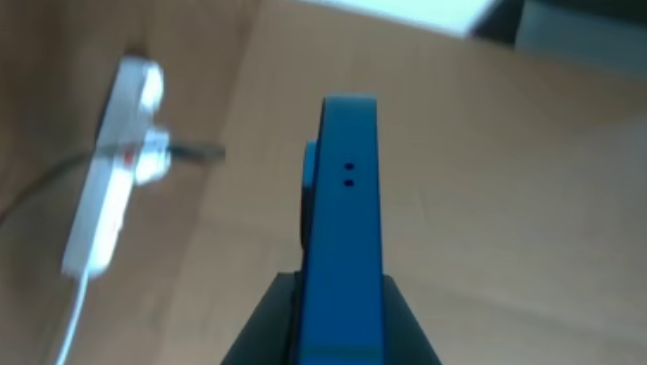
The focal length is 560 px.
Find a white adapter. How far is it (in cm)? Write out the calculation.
Position in the image: (131, 164)
Edges: (98, 275), (158, 64)
Size in pixels = √((158 - 98)² + (275 - 64)²) = 219 px
Actual size ≈ 21.4 cm
Distance = focal length × actual size / size in pixels = 560 × 21.4 / 219 = 54.7 cm
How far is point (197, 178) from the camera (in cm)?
89.9
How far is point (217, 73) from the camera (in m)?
0.854
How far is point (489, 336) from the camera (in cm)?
88.7
